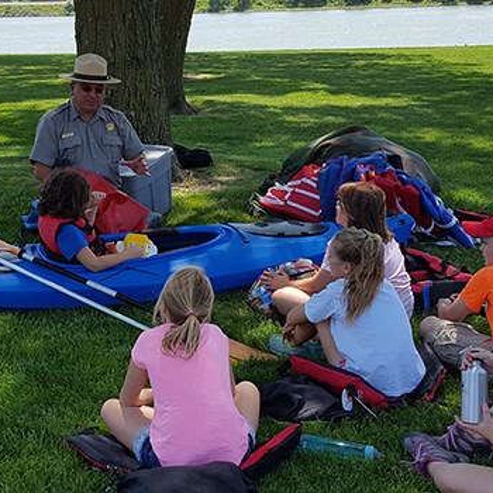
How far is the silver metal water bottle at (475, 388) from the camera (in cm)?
330.5
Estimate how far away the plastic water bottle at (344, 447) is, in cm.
367.0
